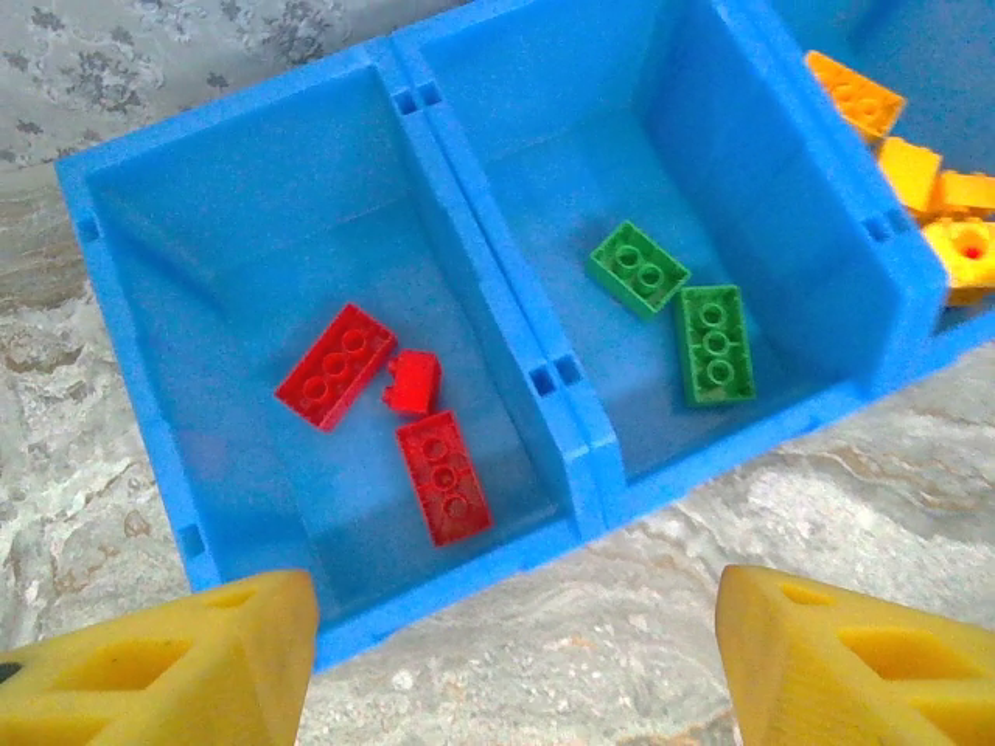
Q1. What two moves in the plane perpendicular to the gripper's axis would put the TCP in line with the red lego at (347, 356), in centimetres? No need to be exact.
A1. 9 left; 6 down

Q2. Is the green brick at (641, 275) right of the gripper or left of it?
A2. right

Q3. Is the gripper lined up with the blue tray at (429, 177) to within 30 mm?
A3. No.

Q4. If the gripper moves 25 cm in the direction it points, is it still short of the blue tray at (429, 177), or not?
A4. No.

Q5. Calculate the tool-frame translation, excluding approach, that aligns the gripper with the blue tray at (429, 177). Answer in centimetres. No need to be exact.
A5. 3 left; 4 up

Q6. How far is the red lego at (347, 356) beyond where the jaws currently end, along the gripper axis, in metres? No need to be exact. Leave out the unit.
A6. 0.23

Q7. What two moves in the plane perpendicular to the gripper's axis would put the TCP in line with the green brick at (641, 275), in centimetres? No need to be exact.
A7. 7 right; 3 down

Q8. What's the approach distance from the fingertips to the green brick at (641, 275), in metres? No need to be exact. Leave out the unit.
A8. 0.27

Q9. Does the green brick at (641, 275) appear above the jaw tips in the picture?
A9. Yes.

